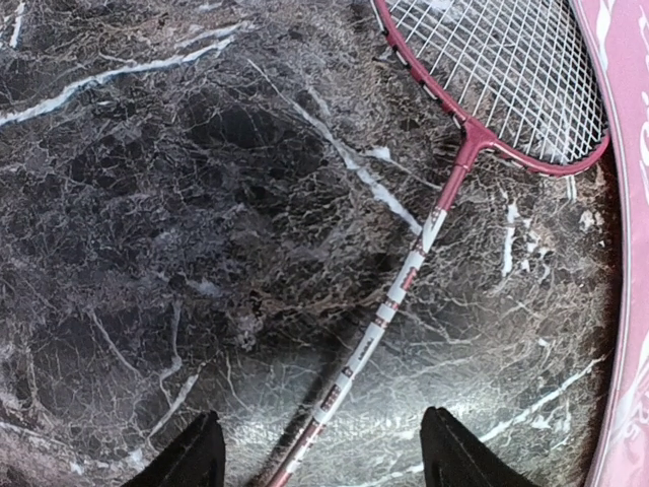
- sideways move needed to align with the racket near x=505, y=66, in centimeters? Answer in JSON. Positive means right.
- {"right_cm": 11.0}
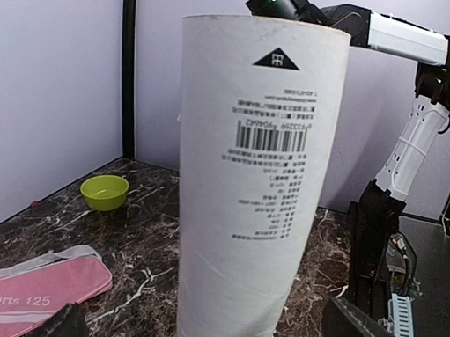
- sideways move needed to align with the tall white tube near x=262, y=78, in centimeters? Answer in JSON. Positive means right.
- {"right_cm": 1.5}
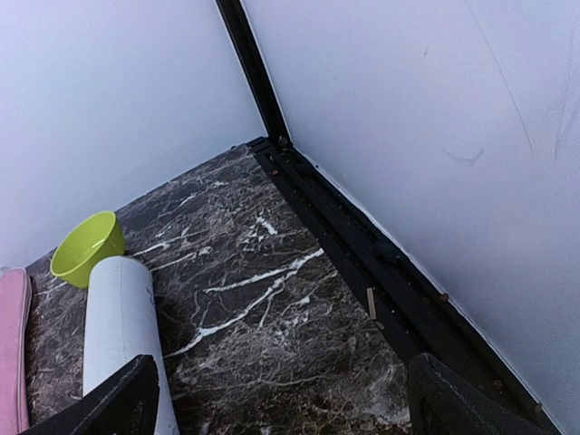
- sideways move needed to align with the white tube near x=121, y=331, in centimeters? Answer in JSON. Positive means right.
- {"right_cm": -11.6}
